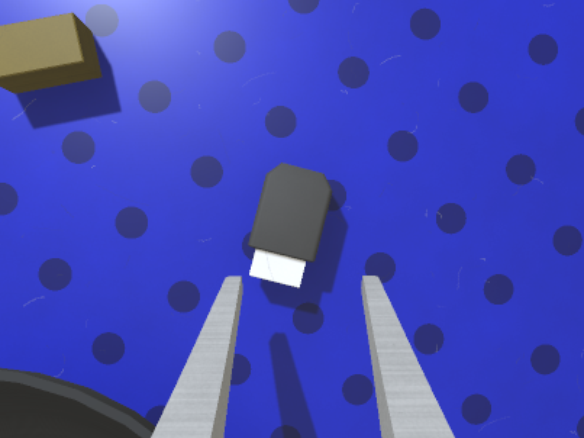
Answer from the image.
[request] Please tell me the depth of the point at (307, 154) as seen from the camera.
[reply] roughly 192 mm
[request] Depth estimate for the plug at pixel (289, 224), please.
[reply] roughly 174 mm
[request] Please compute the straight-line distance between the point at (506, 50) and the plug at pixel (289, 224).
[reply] roughly 122 mm
